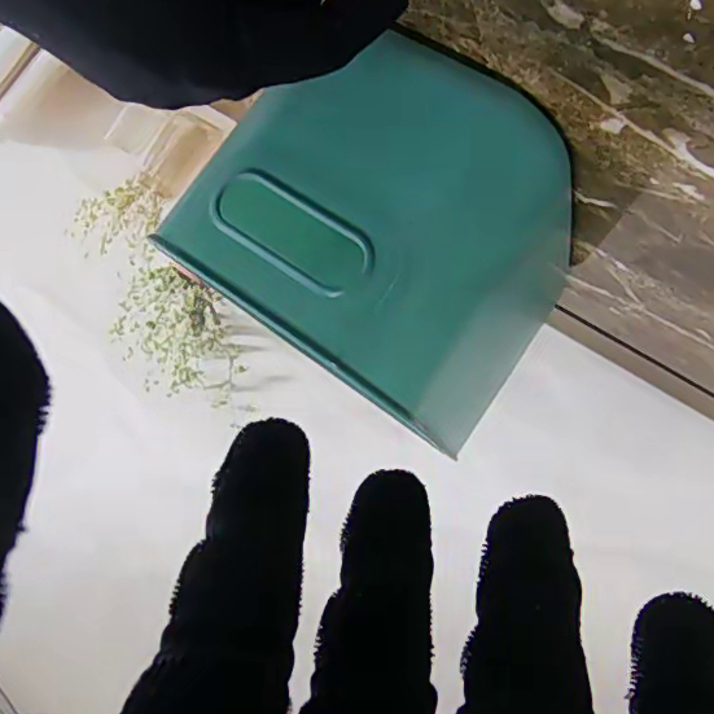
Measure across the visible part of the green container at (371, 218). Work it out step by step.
Physical size ≈ 14.4 cm
Edge pixels: (302, 349), (494, 79)
Size in the image = sqrt((494 - 302)^2 + (349 - 79)^2) = 331 px
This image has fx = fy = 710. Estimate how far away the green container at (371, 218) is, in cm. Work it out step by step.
Distance = focal length * physical size / size in the image = 710 * 14.4 / 331 = 30.9 cm
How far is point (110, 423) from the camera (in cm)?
78.8
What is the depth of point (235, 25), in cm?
22.1
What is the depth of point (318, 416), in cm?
70.0
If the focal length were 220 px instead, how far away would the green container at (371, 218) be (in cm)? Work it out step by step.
Distance = focal length * physical size / size in the image = 220 * 14.4 / 331 = 9.6 cm
